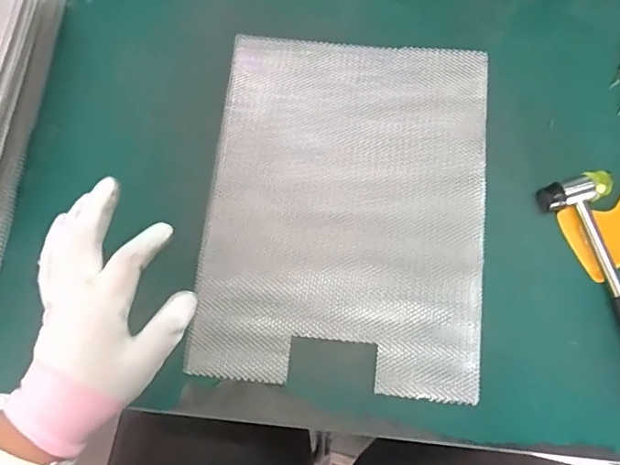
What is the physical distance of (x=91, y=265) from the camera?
0.379 metres

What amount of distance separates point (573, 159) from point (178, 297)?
372 mm

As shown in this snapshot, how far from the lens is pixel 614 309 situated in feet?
1.453

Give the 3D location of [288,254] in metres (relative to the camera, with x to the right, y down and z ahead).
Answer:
(-0.020, 0.021, 0.491)

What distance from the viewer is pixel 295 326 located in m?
0.475

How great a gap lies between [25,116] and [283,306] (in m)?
0.317

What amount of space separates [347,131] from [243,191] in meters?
0.115

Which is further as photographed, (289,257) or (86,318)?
(289,257)

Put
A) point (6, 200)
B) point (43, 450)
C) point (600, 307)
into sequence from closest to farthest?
point (43, 450)
point (600, 307)
point (6, 200)

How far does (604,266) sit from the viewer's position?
1.477ft

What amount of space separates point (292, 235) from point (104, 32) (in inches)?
11.90

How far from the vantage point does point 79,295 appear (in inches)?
14.81

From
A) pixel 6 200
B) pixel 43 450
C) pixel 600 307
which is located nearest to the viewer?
pixel 43 450

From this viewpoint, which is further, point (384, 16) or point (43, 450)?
point (384, 16)

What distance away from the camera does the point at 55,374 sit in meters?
0.372

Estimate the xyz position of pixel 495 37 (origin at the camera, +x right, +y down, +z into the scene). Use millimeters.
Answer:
(190, -199, 536)

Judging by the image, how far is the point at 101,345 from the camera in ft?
1.211

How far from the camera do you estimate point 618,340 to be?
43.8 centimetres

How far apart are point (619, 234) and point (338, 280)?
10.14 inches

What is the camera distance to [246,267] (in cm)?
49.0

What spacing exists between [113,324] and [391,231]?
246mm

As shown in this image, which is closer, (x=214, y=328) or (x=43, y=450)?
(x=43, y=450)

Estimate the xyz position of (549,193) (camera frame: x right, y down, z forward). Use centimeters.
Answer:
(21.5, -3.5, 46.6)
